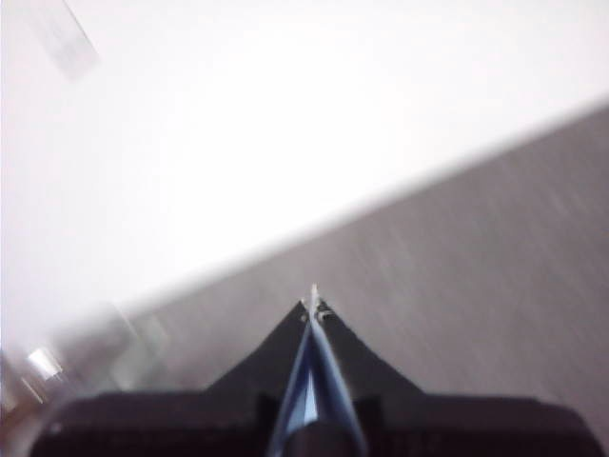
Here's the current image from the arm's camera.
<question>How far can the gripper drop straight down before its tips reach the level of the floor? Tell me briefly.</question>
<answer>The drop is 18.6 cm.</answer>
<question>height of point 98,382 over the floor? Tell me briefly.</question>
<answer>Its height is 12.5 cm.</answer>
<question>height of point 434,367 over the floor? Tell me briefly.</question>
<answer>It's 0.0 cm up.</answer>
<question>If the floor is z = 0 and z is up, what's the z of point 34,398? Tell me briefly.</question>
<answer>Its height is 9.7 cm.</answer>
